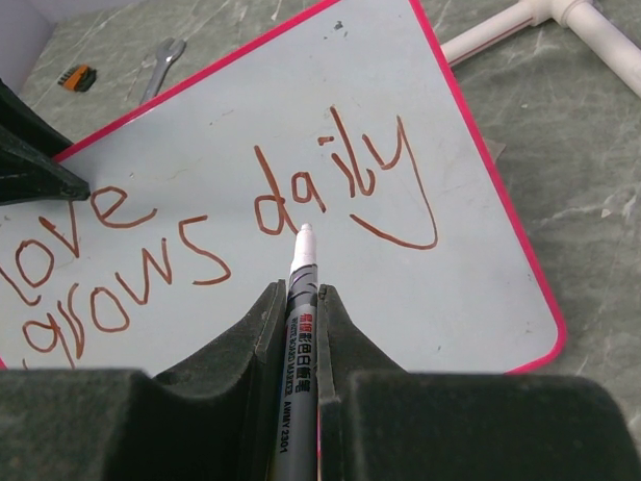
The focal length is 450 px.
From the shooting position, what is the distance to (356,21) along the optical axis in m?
0.300

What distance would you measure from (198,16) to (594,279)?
26.06 inches

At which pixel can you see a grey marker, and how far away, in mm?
[298,331], 117 mm

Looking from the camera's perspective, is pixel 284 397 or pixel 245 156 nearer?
pixel 284 397

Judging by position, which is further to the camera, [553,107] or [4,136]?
[553,107]

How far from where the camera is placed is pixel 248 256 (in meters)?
0.334

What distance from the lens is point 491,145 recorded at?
437 millimetres

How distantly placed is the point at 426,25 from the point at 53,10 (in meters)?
0.863

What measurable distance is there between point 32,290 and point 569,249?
439 millimetres

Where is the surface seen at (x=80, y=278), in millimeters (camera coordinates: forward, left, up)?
(350, 187, -30)

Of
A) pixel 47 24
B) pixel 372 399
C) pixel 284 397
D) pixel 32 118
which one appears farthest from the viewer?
pixel 47 24

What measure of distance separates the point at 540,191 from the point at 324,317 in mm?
360

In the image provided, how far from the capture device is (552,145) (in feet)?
1.373

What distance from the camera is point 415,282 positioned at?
32.7 centimetres

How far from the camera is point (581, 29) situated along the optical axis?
1.427 feet

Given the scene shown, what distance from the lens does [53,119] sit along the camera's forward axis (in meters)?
0.732

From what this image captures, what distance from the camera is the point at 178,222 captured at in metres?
0.334

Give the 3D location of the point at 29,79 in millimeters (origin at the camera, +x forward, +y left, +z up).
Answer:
(815, 532, 294)
